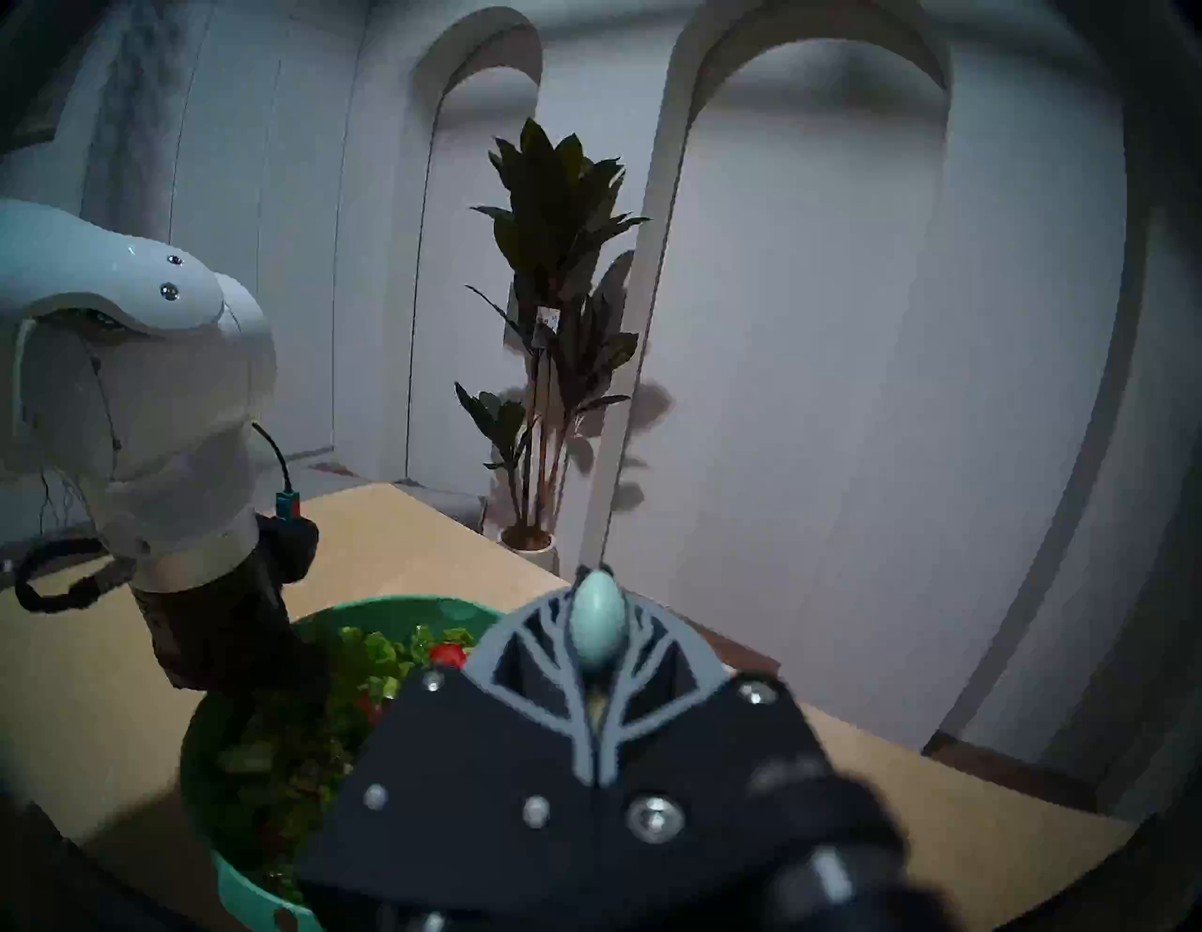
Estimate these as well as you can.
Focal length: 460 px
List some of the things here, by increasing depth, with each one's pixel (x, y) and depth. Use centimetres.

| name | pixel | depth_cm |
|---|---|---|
| green bowl | [214, 724] | 22.3 |
| green salad | [292, 755] | 23.5 |
| red tomato | [451, 654] | 33.8 |
| green potted plant | [557, 221] | 124.2 |

